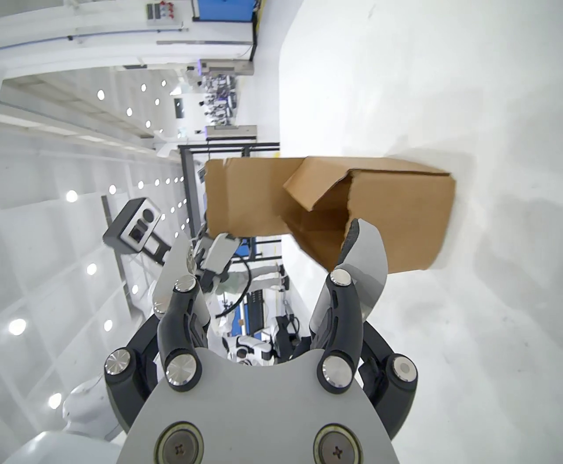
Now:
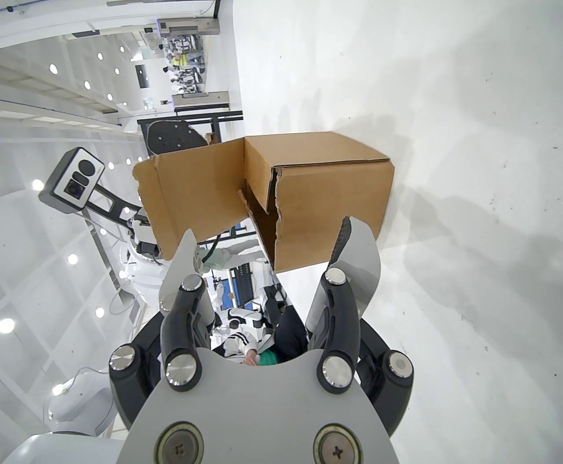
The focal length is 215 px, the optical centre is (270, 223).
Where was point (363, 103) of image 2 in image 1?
[419, 131]
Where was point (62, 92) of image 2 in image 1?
[106, 115]
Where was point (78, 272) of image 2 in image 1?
[94, 283]
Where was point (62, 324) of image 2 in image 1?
[70, 333]
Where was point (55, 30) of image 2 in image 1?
[108, 61]
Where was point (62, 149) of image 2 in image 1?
[98, 166]
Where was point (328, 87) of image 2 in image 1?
[381, 117]
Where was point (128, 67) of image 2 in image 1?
[167, 99]
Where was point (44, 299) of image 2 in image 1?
[58, 306]
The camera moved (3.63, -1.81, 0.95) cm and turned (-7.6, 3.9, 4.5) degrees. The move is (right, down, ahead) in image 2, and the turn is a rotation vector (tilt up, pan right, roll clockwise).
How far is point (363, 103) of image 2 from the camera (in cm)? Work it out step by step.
Match in image 1: (419, 131)
Lens distortion: too large to triangulate
Depth ≈ 15.6 cm
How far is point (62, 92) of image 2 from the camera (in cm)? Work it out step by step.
Match in image 1: (106, 115)
Lens distortion: too large to triangulate
Depth ≈ 323.1 cm
